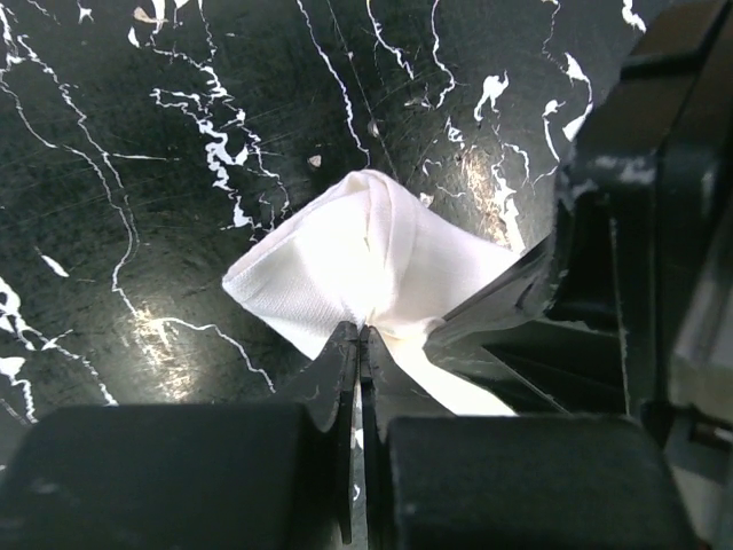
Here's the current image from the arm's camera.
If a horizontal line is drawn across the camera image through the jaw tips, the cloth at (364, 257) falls above it.
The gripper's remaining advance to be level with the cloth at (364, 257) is 2 centimeters.
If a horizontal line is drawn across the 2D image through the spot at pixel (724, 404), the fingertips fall above it.
